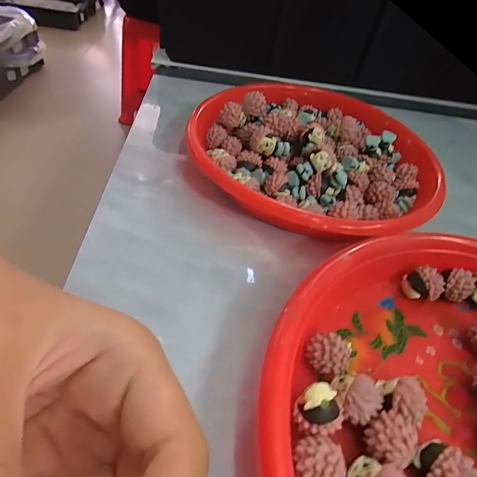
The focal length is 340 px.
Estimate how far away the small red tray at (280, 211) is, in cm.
26.1
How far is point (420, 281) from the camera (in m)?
0.19
